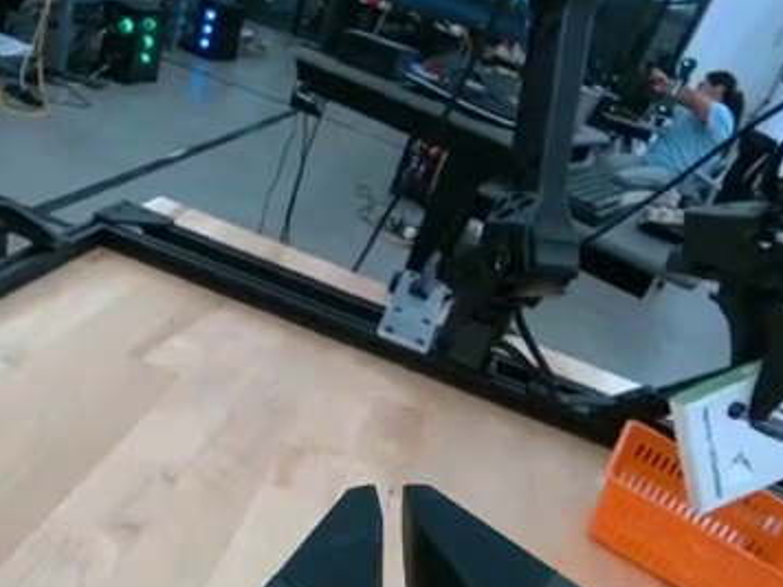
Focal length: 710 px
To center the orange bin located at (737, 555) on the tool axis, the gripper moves 25.9 cm right and 20.6 cm down.
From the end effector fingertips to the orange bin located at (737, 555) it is 44.4 cm.
